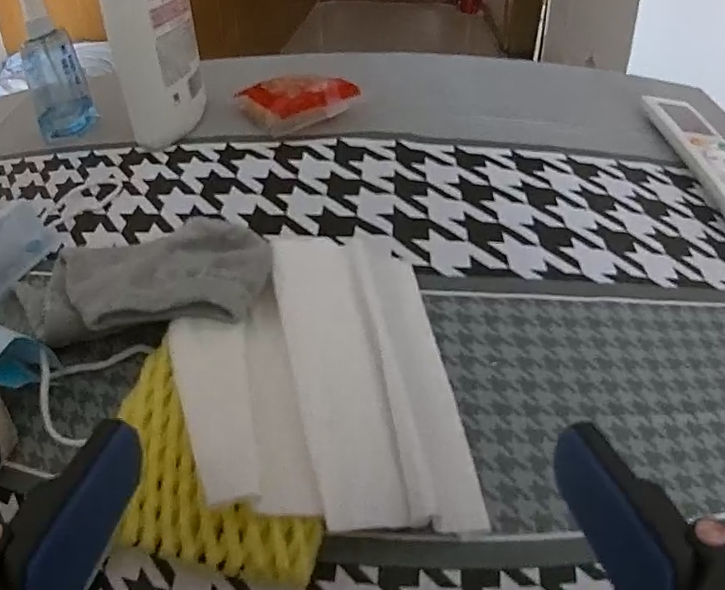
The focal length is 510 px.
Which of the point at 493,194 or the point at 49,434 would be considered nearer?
the point at 49,434

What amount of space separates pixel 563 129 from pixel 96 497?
1.107 ft

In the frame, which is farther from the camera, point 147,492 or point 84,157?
point 84,157

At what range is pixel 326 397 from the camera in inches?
6.20

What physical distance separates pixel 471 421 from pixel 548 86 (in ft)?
1.028

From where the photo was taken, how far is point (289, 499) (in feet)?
0.433

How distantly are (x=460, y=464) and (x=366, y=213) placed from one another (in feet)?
0.464

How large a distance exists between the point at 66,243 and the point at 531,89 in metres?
0.347

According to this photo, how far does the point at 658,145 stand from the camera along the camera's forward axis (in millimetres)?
306

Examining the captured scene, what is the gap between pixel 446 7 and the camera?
10.302ft

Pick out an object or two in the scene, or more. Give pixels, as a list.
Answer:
- yellow foam net [198,501]

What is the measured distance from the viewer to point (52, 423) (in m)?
0.168

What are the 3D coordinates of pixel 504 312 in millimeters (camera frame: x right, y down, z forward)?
(59, 8, 205)

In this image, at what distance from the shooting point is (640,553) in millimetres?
68

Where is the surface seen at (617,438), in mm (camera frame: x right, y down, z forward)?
(92, 52, 161)

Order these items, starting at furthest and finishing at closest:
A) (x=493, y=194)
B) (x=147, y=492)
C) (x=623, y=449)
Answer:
(x=493, y=194), (x=623, y=449), (x=147, y=492)

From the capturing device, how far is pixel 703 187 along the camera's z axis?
0.271 m

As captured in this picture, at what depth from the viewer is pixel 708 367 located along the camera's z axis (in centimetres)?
17.9
